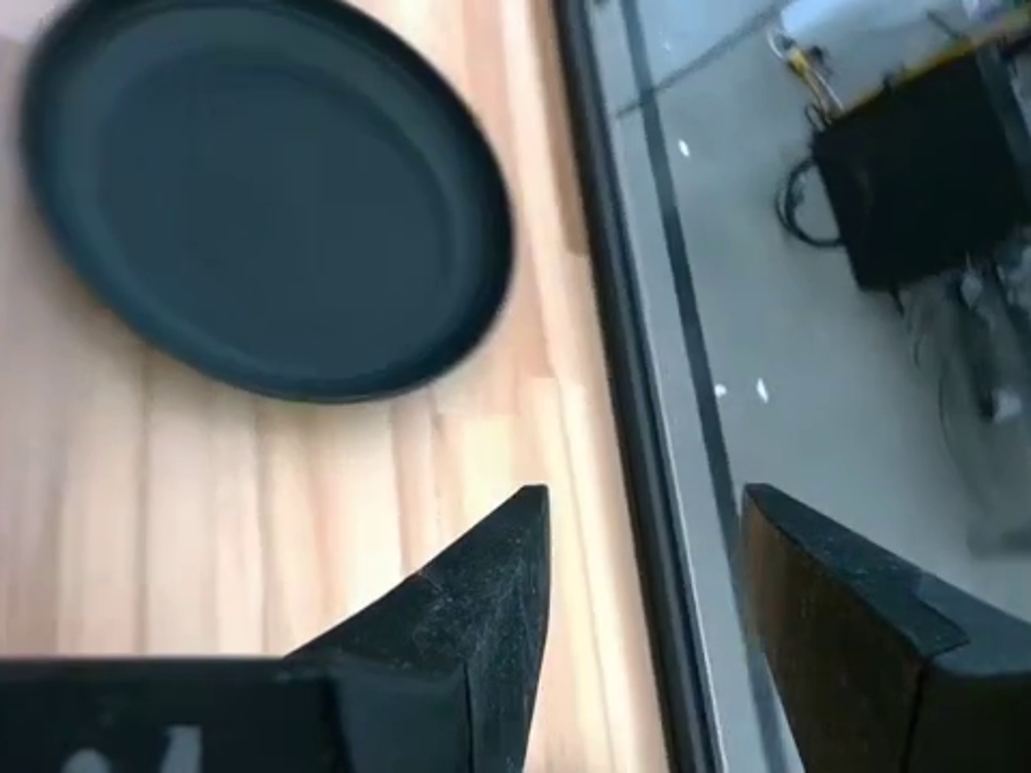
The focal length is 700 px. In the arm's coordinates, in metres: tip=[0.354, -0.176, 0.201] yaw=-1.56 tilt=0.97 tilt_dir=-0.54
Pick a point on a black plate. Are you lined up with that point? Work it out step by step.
Black plate: pixel (273, 194)
Going straight down, the gripper lands at: (281, 620)
Offset right in the image: about -0.038 m
Offset up in the image: about 0.171 m
Image right, in the arm's axes = (cos(yaw), sin(yaw)) = (cos(-1.56), sin(-1.56)) = (0.011, -1.000)
Image up, in the arm's axes = (-sin(yaw), cos(yaw)) = (1.000, 0.011)
Move = offset right * image right + offset up * image up = -0.038 * (0.011, -1.000) + 0.171 * (1.000, 0.011) = (0.171, 0.040) m
Goal = tip + move = (0.354, -0.176) + (0.171, 0.040) = (0.525, -0.136) m
Distance to move = sqrt(0.171^2 + 0.040^2) = 0.176 m
Lined up (within 0.02 m)? 0.176 >= 0.02, so no
